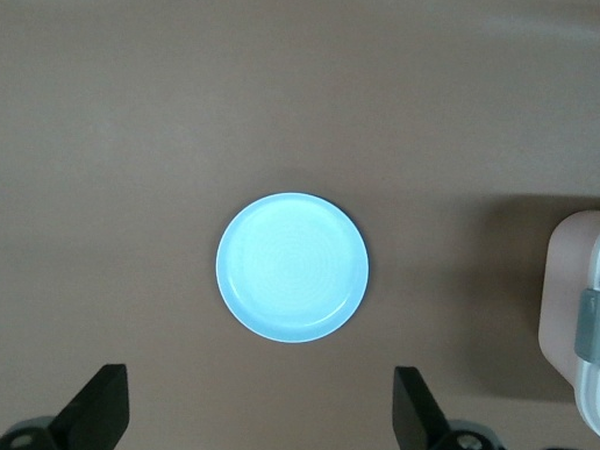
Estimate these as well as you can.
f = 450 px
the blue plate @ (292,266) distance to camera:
0.563 m
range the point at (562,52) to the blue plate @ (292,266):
0.404 m
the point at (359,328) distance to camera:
0.575 m
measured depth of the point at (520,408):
0.578 m
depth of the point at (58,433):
0.113 m
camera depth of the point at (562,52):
0.524 m
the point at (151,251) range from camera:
0.575 m
